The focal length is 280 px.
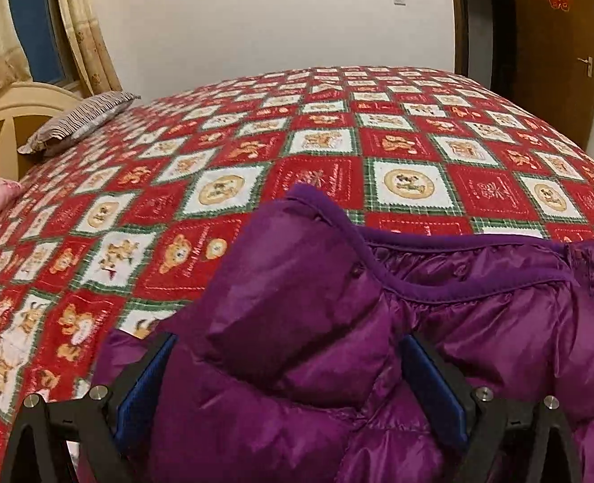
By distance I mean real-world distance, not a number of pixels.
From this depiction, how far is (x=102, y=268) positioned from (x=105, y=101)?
4.175ft

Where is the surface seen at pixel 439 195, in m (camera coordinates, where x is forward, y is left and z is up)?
(0.235, -0.135, 0.044)

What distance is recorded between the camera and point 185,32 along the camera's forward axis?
56.56 inches

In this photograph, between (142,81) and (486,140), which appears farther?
(142,81)

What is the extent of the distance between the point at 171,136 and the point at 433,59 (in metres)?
2.012

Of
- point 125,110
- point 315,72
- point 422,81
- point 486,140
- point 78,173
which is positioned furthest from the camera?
point 125,110

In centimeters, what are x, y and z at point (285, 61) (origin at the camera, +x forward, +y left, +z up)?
(163.6, 7.1, 126.3)

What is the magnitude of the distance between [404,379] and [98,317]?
0.225m

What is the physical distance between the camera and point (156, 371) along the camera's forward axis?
0.264ft

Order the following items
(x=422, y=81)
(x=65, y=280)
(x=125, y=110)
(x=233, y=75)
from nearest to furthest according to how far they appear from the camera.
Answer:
(x=65, y=280)
(x=422, y=81)
(x=125, y=110)
(x=233, y=75)

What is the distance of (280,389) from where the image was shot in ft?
0.311

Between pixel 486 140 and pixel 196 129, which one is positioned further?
pixel 196 129

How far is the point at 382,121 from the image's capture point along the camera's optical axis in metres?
0.386

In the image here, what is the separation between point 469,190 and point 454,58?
2.120 m

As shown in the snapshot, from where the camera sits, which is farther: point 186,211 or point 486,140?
point 486,140

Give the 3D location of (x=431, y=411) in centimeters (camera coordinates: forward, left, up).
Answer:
(7.3, -4.7, -5.7)

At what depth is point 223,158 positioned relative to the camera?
342 millimetres

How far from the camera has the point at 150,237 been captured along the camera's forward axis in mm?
248

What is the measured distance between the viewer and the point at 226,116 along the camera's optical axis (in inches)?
20.10

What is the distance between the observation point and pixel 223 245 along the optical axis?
217mm

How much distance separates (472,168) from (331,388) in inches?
11.69

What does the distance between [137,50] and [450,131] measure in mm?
2230

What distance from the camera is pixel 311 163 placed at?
29.0 centimetres
